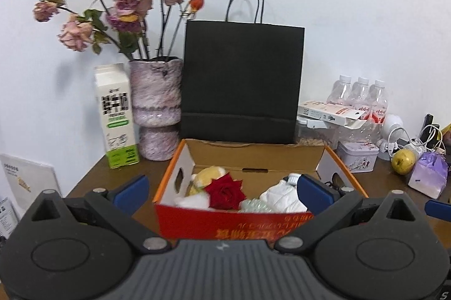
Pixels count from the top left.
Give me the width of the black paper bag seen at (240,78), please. 25.1 cm
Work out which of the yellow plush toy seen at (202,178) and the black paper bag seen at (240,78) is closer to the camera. The yellow plush toy
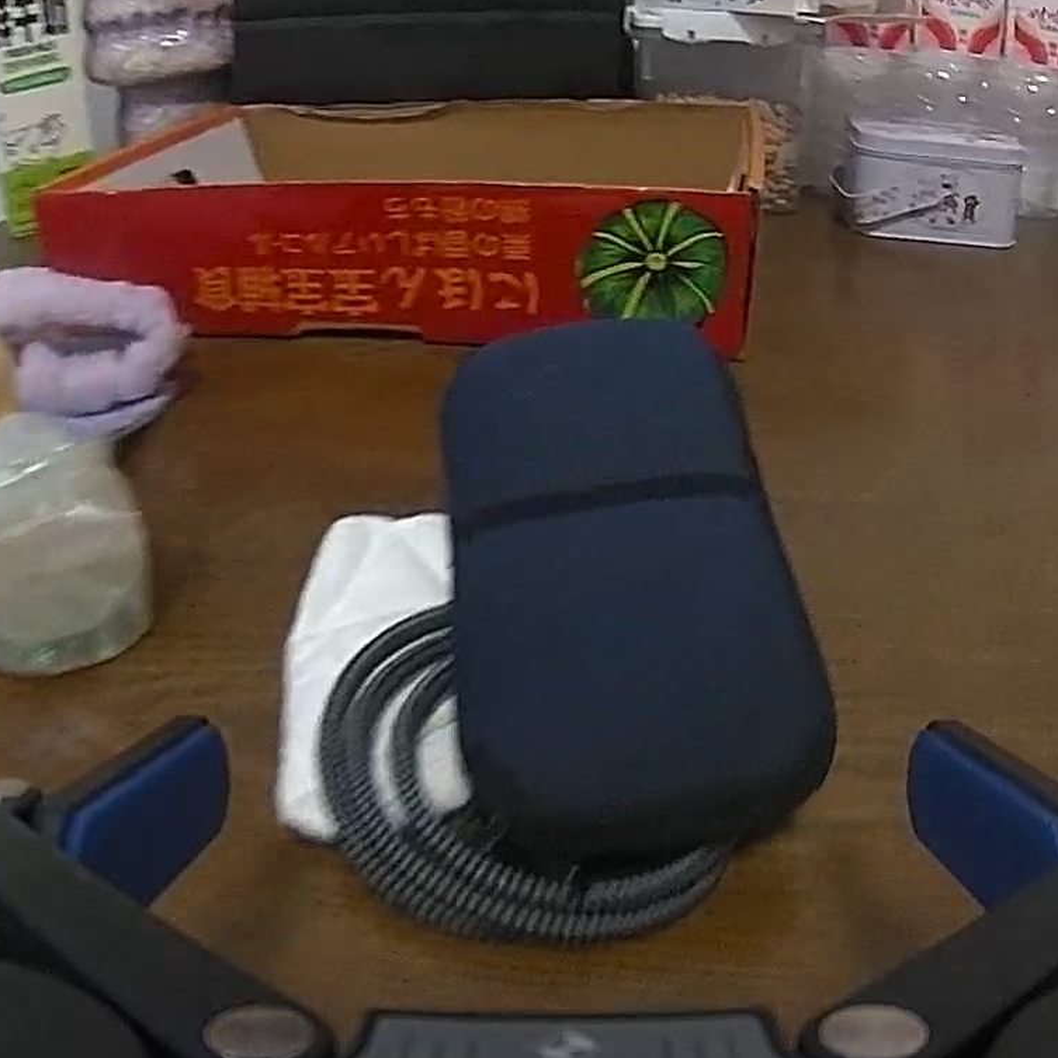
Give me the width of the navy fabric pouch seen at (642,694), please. 6.9 cm
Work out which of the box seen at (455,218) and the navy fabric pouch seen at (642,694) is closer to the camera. The navy fabric pouch
